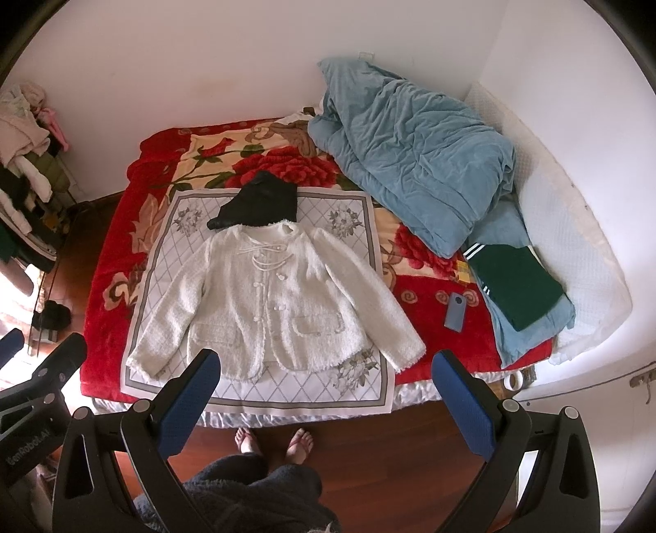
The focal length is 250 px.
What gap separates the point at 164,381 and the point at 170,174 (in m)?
0.370

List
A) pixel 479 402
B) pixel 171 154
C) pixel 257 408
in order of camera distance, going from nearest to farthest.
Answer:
pixel 479 402, pixel 257 408, pixel 171 154

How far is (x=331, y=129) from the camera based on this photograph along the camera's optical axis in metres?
0.432

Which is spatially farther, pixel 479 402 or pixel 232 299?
pixel 232 299

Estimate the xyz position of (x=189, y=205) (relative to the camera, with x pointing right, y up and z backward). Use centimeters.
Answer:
(-24.2, 12.4, -38.3)

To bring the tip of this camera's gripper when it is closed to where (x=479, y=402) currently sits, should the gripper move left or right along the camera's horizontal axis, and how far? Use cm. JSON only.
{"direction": "right", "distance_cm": 5.3}

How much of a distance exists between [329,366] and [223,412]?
0.524 feet

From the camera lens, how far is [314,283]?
34.5cm

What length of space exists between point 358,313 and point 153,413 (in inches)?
11.00

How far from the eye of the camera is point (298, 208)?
38.4 centimetres

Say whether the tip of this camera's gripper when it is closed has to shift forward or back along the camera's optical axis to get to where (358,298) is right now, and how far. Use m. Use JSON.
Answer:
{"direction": "forward", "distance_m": 0.198}

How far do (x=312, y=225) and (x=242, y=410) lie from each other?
0.916ft

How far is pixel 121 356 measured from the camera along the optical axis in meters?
0.272

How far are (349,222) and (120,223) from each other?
0.393 m

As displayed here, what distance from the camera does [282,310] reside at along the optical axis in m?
0.335

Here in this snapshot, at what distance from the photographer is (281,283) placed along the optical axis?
13.68 inches

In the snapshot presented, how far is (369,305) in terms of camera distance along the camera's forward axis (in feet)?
1.063

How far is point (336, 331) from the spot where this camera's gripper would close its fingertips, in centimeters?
19.7

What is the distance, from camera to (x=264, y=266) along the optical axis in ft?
1.170

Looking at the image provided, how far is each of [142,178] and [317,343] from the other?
1.459ft

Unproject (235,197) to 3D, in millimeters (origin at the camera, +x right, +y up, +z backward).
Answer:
(-154, 130, -384)

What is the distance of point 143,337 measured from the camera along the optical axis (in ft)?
0.964

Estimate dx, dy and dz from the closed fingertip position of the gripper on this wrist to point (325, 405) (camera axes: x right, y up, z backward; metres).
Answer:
(-0.006, -0.126, -0.168)

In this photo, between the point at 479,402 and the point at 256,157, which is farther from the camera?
the point at 256,157

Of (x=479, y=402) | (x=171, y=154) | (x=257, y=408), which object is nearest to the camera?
(x=479, y=402)

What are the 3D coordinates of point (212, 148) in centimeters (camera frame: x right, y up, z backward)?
(-23.8, 26.0, -43.2)

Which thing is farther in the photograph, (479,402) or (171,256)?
(171,256)
